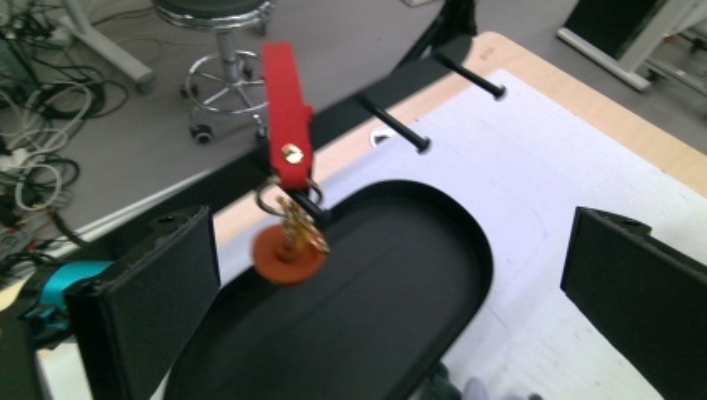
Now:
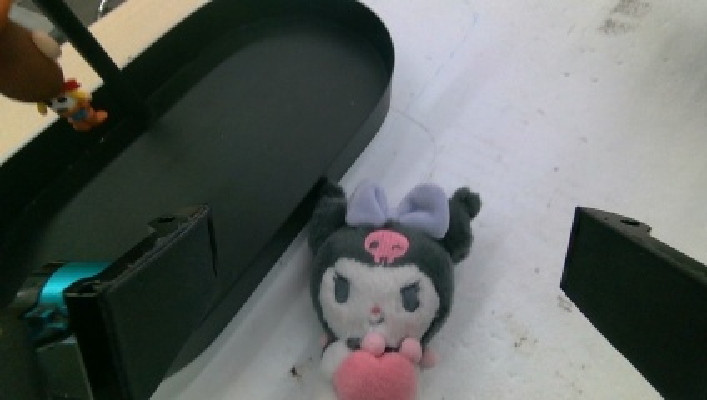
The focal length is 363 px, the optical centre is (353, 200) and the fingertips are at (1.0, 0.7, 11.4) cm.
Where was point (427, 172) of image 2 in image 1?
[503, 363]
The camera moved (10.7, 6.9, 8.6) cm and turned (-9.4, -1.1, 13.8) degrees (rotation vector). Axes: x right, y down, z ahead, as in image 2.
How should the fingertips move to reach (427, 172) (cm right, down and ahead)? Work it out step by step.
Same point in image 1: (503, 363)
Lens distortion: small
Corrected for the turn = (503, 363) rotated by (9.4, 1.1, -13.8) degrees = (530, 259)
Disparity in x = 530 - 427 = 103 px
Pixels from centre = 530 - 353 = 177 px
Depth = (focal length * move right - pixels from centre * move ahead) / disparity = (363 * 10.7 - 177 * 8.6) / 103 = (3884.1 - 1522.2) / 103 = 2361.9 / 103 = 22.9 cm
Right of the camera = (x - centre x) * depth / focal length = (427 - 353) * 22.9 / 363 = 4.7 cm
Down from the camera = (y - centre y) * depth / focal length = (172 - 200) * 22.9 / 363 = -1.8 cm
From the fingertips = (right, down, depth) - fingertips = (4.7, -1.8, 22.9) - (1.0, 0.7, 11.4) = (3.7, -2.5, 11.5) cm
Between the fingers? no
